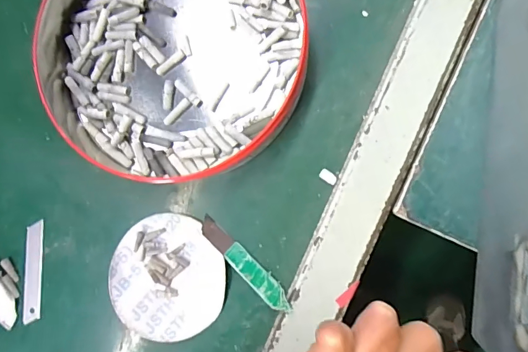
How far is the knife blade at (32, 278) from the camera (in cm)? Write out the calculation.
Opposite edges: (35, 222), (31, 323)
Physical size ≈ 10.4 cm
Size in pixels = sqrt((35 - 31)^2 + (323 - 222)^2) = 101 px
Focal length ≈ 420 px
Depth = focal length * physical size / size in pixels = 420 * 10.4 / 101 = 43.2 cm
